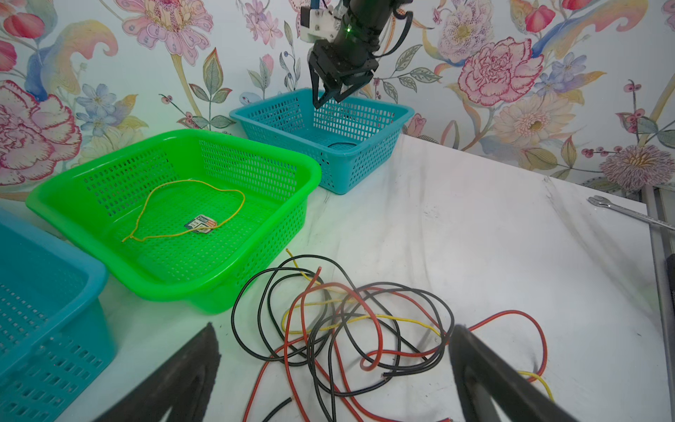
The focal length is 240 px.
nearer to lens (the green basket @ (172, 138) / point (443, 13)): the green basket @ (172, 138)
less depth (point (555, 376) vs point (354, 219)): point (555, 376)
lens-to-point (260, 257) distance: 0.293m
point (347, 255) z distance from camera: 0.350m
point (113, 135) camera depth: 0.426m
